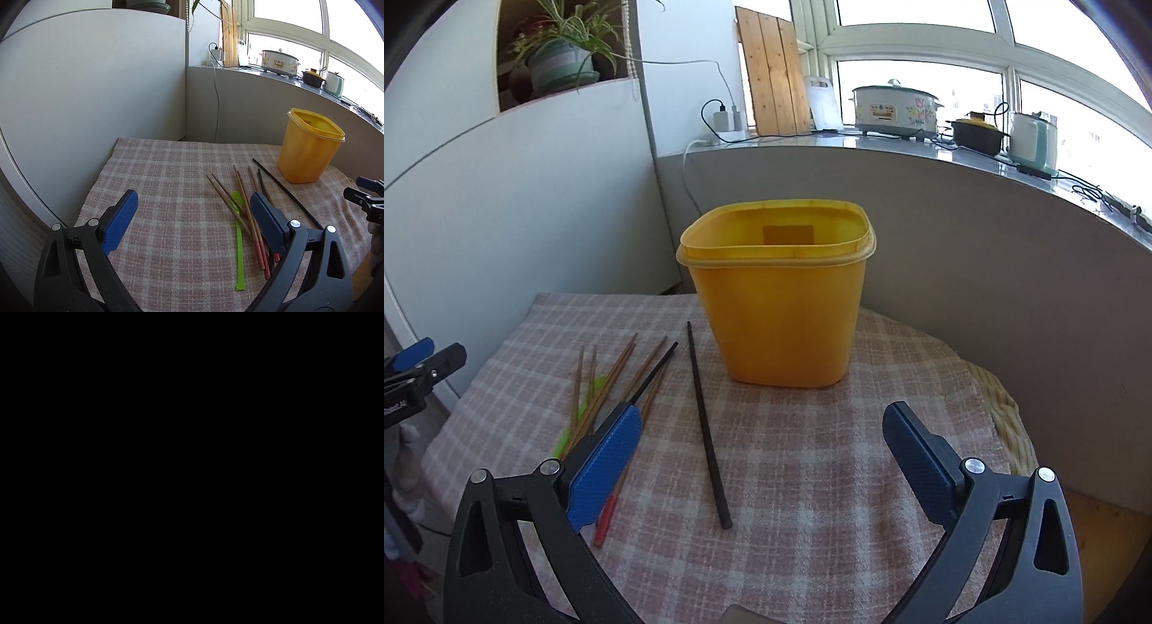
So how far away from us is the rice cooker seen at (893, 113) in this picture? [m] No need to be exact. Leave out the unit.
0.57
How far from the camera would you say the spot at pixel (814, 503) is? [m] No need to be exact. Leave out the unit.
0.17
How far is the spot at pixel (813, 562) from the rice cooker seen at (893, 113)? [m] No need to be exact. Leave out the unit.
0.86
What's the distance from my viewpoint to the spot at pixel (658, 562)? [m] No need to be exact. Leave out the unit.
0.14
